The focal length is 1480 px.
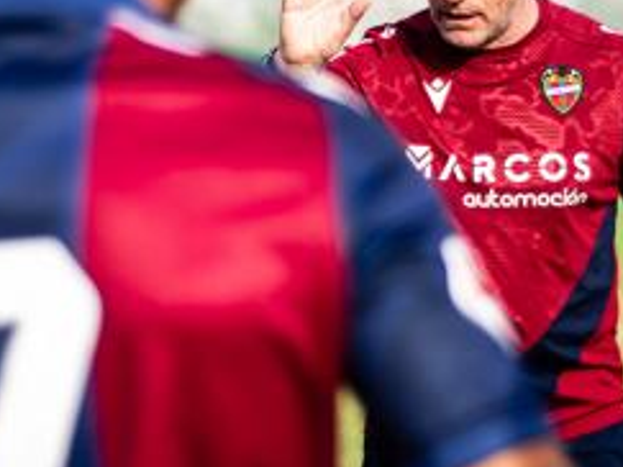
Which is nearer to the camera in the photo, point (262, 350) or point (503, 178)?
point (262, 350)

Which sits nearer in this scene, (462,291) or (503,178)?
(462,291)

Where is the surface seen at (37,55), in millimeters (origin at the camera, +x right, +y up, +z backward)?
(-290, 189, -1550)

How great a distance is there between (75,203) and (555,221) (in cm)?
312

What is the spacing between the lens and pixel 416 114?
4.55 meters

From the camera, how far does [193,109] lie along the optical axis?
1.51 m

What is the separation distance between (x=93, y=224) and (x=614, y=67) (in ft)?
10.8

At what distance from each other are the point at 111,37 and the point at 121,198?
0.66ft

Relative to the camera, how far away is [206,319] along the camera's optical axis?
1.45 m

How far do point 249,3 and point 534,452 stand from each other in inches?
2325

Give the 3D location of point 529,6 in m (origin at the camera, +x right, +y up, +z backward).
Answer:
(0.67, 0.71, -4.66)

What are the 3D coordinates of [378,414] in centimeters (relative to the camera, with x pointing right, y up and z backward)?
(7, -19, -156)

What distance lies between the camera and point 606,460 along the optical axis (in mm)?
4432

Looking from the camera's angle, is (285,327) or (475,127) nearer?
(285,327)

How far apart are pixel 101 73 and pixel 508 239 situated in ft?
9.91

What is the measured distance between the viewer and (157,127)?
4.92ft

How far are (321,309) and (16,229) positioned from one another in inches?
12.5

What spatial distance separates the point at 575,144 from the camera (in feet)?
14.6

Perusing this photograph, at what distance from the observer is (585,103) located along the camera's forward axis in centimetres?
447

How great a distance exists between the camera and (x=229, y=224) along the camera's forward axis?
146cm

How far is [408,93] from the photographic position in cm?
459
